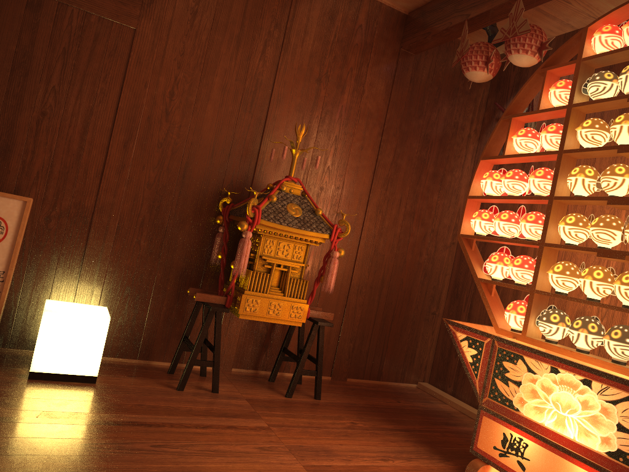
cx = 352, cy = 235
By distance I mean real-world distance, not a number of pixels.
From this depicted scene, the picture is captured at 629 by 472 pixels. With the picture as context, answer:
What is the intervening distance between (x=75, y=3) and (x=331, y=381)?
2.62 metres

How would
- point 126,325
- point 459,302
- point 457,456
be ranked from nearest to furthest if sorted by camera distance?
point 457,456 < point 126,325 < point 459,302

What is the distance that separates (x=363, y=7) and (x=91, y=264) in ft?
7.55

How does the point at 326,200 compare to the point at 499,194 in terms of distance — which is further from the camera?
the point at 326,200

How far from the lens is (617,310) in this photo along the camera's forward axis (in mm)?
2124

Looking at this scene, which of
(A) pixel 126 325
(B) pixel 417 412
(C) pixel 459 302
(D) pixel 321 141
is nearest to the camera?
(A) pixel 126 325

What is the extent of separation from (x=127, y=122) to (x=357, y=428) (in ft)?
6.62

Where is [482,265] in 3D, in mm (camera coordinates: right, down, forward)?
(706, 162, 2949)

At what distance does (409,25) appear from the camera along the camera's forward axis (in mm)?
3655

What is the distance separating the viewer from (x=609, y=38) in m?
2.43

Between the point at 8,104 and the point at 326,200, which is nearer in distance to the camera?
the point at 8,104

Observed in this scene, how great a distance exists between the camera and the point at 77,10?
2.80m

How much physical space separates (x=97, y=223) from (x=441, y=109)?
93.7 inches

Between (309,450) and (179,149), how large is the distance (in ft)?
5.87

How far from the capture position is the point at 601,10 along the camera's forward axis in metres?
3.16

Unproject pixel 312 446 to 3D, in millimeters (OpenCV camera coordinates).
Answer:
(-174, 909, 2347)

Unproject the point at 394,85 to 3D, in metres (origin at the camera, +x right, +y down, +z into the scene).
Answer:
(0.29, -1.02, 3.69)

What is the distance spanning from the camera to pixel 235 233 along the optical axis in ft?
10.7

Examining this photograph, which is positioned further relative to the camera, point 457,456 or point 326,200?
point 326,200

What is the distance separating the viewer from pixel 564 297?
2354mm

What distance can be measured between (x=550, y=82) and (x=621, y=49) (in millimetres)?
418

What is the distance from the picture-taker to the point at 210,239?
320 centimetres

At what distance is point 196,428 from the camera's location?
2277 millimetres
